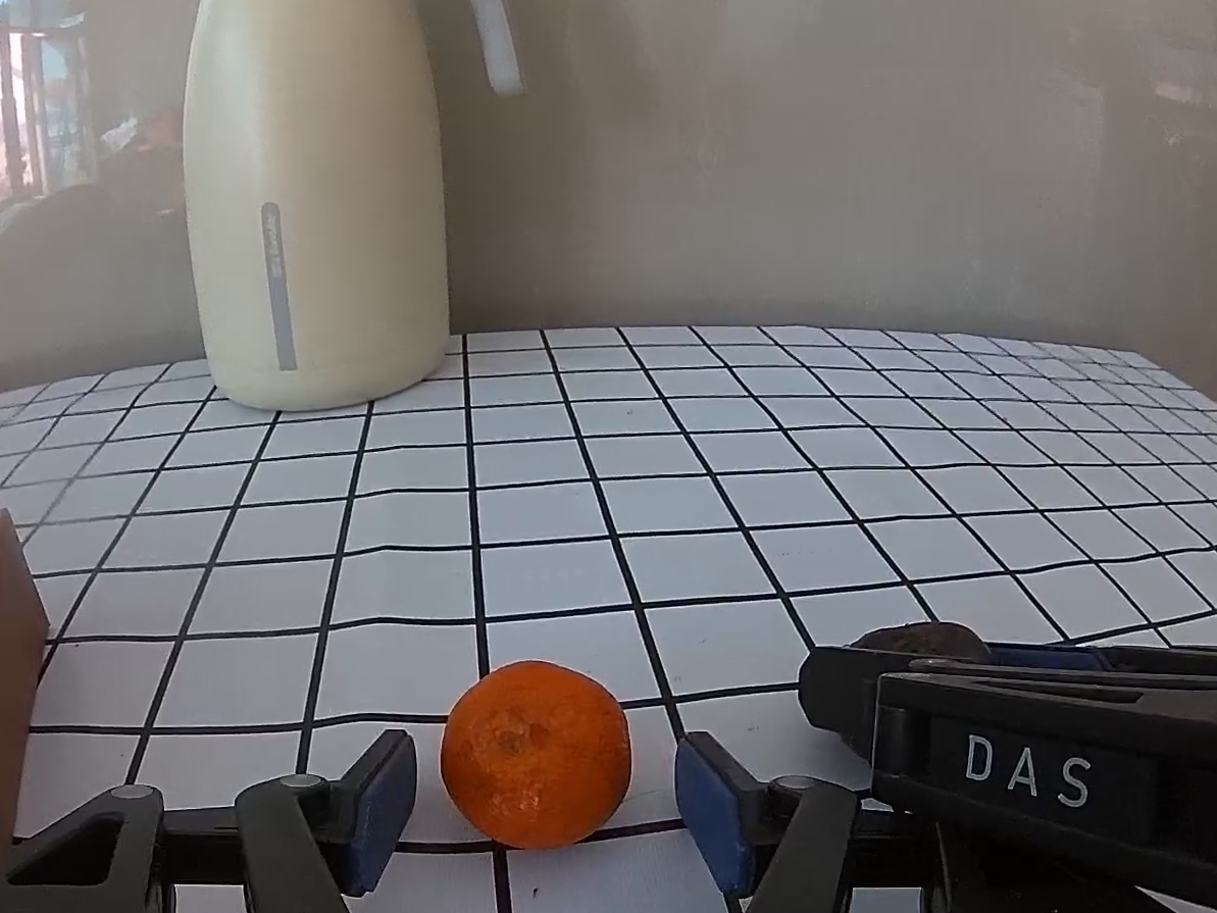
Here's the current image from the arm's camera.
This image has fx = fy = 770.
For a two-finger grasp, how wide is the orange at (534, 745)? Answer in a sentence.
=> The physical width of the orange at (534, 745) comes out to 3.6 centimetres.
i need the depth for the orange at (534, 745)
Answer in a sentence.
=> The orange at (534, 745) lies at roughly 13.6 centimetres from the camera.
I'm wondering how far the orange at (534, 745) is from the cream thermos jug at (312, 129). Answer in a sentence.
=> As the crow flies, the cream thermos jug at (312, 129) to the orange at (534, 745) is 28.6 centimetres.
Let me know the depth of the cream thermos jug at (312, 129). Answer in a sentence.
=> The estimated depth of the cream thermos jug at (312, 129) from the camera is 28.4 centimetres.
